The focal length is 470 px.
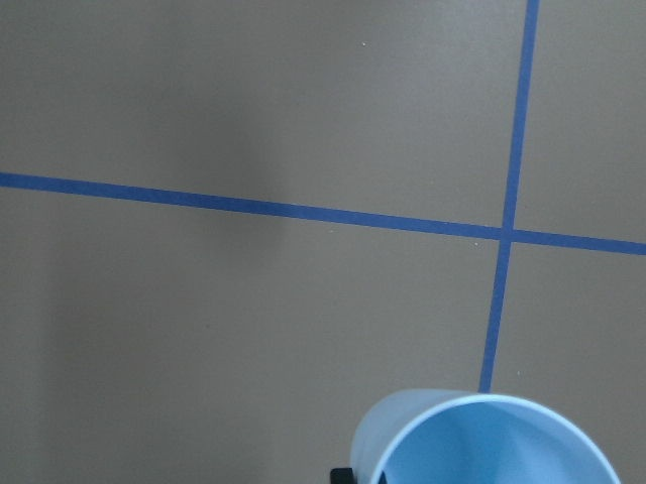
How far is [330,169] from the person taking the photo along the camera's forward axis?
339mm

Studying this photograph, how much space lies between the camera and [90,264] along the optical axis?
1.073 ft

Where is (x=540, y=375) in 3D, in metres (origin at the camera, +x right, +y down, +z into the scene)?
(0.172, 0.104, 0.370)

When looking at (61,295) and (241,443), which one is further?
(241,443)

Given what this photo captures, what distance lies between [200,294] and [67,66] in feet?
0.590

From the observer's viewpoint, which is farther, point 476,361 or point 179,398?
point 476,361

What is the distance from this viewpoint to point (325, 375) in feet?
1.153

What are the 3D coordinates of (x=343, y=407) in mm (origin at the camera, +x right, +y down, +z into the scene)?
(16, 124, 355)

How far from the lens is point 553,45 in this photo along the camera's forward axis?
0.349 meters

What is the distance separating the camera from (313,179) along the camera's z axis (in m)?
0.339

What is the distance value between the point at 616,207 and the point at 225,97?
12.13 inches

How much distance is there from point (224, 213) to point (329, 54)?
135mm

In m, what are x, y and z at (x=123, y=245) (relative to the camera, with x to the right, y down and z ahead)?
(-0.140, 0.001, 0.328)

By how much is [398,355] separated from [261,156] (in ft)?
0.589

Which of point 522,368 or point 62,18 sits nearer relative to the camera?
point 62,18

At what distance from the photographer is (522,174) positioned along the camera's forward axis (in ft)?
1.163

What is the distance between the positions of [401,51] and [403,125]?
0.052 metres

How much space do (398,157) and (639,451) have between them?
1.035 feet

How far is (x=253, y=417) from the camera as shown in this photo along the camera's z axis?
348 millimetres

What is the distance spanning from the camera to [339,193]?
341 millimetres

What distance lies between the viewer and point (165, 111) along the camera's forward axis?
0.324 m
